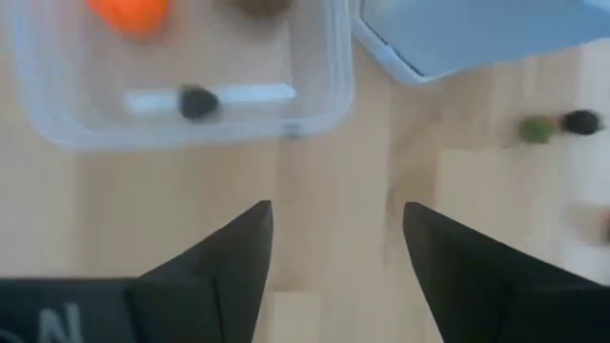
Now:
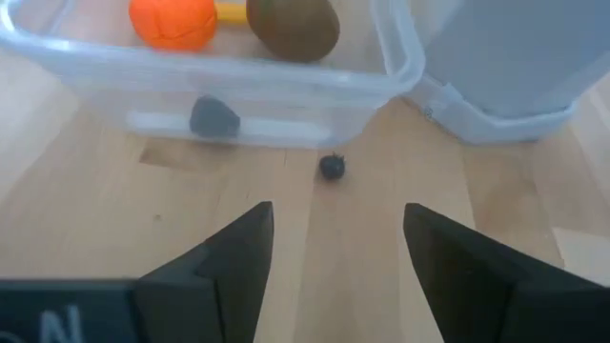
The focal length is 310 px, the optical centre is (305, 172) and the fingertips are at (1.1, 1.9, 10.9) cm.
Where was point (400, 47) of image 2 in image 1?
[338, 72]
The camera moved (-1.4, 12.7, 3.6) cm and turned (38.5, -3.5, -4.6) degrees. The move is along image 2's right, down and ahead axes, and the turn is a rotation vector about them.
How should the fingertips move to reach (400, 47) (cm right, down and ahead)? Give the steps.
Match in image 1: (338, 72)
Lens distortion: small
With the camera's turn undone = (338, 72) rotated by (-38.5, 3.5, 4.6) degrees = (358, 293)
Parallax in y = 293 - 47 = 246 px
Pixels from centre = 293 - 172 = 121 px
Depth = (focal length * move down - pixels from centre * move ahead) / parallax = (310 * 12.7 - 121 * 3.6) / 246 = (3937 - 435.6) / 246 = 3501.4 / 246 = 14.2 cm
Right of the camera = (x - centre x) * depth / focal length = (400 - 305) * 14.2 / 310 = 4.4 cm
Down from the camera = (y - centre y) * depth / focal length = (47 - 172) * 14.2 / 310 = -5.7 cm
From the fingertips = (right, down, depth) - fingertips = (4.4, -5.7, 14.2) - (1.1, 1.9, 10.9) = (3.3, -7.6, 3.3) cm
Between the fingers? no
